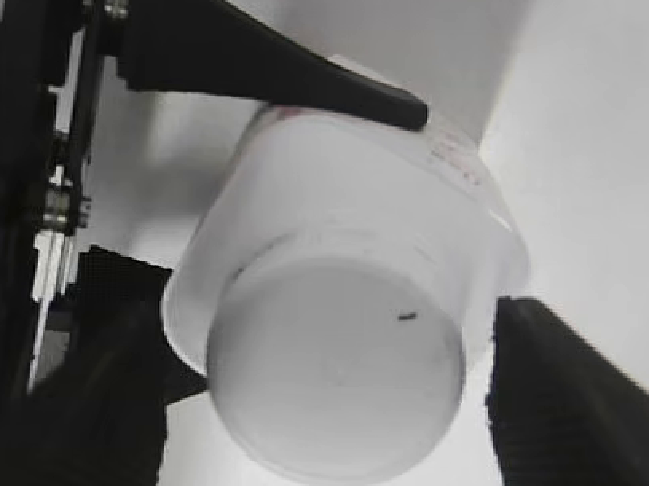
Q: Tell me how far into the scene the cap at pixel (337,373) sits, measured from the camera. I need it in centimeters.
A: About 11.2 cm
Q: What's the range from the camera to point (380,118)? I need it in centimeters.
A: About 15.6 cm
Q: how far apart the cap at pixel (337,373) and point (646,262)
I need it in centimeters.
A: About 15.6 cm
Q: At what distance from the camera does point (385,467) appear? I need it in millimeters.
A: About 117 mm
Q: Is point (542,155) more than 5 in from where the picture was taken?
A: Yes
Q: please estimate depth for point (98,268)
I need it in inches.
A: About 8.1 in
